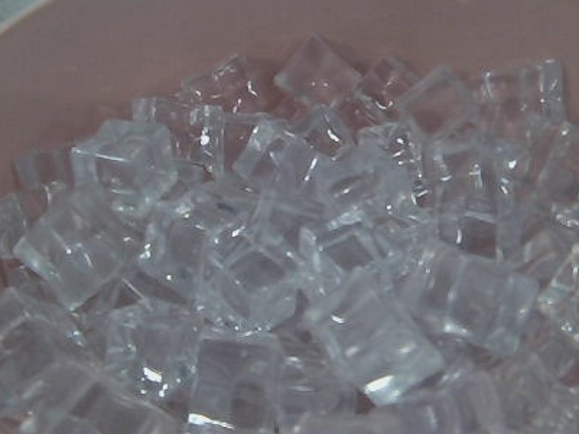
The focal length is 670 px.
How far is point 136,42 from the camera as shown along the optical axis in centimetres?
23.6

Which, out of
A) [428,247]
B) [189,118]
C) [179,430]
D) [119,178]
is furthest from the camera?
[189,118]

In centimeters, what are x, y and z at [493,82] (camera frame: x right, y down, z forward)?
(6.7, -4.4, 22.1)

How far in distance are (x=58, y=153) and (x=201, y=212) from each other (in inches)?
2.22

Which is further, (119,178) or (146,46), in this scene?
(146,46)

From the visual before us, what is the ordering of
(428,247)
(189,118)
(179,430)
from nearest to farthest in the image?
1. (179,430)
2. (428,247)
3. (189,118)

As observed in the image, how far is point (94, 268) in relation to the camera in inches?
7.06

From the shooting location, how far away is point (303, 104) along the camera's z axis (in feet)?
0.801

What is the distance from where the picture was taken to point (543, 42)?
0.697 feet

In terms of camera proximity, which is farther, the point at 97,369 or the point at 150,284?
the point at 150,284

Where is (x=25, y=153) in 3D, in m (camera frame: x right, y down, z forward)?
(-0.084, -0.020, 0.213)

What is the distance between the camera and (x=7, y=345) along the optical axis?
15.2cm

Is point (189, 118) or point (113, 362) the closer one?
point (113, 362)

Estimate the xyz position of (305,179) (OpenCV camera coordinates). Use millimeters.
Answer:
(5, -11, 205)

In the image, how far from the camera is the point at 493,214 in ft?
0.630

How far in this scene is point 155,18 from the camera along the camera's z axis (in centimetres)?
23.6

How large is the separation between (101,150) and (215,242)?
0.050 m

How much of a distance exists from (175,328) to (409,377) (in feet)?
0.195

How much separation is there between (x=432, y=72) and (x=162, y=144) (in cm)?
9.6

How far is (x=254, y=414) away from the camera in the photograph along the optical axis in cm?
15.9

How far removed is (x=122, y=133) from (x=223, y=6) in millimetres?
66

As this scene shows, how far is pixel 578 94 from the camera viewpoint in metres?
0.206

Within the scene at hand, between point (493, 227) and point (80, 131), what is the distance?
5.46 inches
